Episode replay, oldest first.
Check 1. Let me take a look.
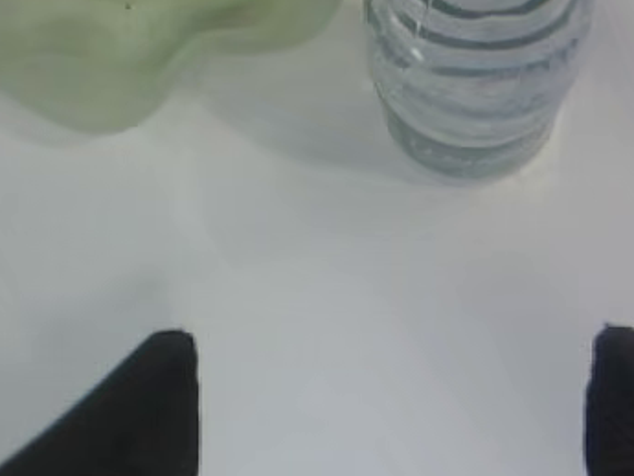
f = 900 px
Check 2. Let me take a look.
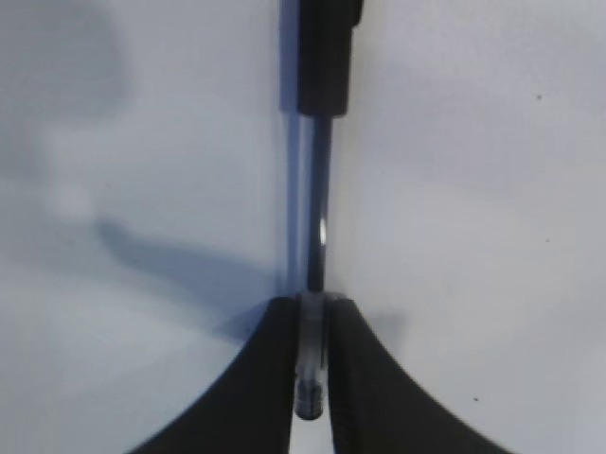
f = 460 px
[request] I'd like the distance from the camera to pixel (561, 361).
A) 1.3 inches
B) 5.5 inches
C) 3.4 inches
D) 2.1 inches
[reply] B) 5.5 inches
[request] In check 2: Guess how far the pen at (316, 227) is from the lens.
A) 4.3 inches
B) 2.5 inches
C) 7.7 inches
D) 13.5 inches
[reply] A) 4.3 inches
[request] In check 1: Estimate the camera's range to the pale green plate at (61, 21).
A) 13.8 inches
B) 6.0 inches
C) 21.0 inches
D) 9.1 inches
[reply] A) 13.8 inches
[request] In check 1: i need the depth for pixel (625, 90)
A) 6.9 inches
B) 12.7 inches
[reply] B) 12.7 inches
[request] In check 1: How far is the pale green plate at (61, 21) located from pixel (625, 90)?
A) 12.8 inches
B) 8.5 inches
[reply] B) 8.5 inches
